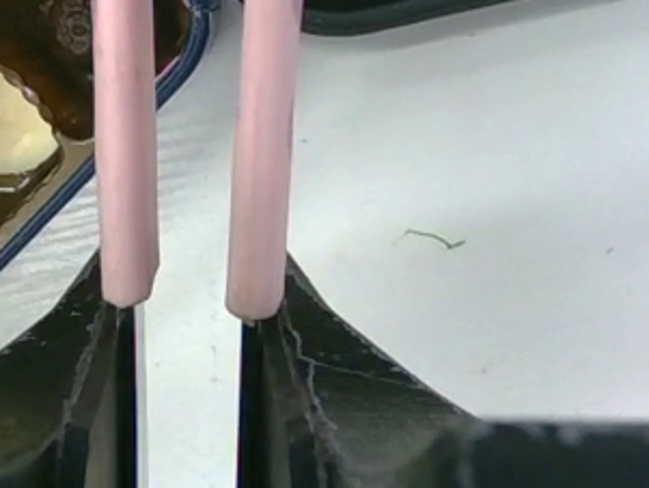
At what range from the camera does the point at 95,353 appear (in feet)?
0.306

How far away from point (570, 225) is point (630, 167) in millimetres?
23

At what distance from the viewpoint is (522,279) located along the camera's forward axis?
279 mm

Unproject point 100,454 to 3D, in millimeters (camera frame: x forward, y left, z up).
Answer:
(70, 17, -16)

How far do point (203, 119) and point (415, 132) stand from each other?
0.060 metres

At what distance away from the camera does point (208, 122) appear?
26.1cm

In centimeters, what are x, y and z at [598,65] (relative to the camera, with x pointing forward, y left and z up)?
(26.4, -7.5, 4.9)

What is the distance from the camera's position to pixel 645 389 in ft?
0.954

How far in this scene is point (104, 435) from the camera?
7.5 centimetres

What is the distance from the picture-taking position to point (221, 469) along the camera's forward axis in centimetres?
29.0

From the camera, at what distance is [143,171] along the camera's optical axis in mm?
104

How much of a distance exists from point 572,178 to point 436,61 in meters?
0.051

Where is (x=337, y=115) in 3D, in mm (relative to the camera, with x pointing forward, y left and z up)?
(263, -3, 36)

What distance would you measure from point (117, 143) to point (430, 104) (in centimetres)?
17.3

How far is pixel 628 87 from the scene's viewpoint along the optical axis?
0.874ft

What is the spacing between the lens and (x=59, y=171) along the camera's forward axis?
21.1cm

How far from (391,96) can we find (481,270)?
57mm

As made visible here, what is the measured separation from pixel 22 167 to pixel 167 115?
4.4 centimetres

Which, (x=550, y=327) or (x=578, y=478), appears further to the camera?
(x=550, y=327)
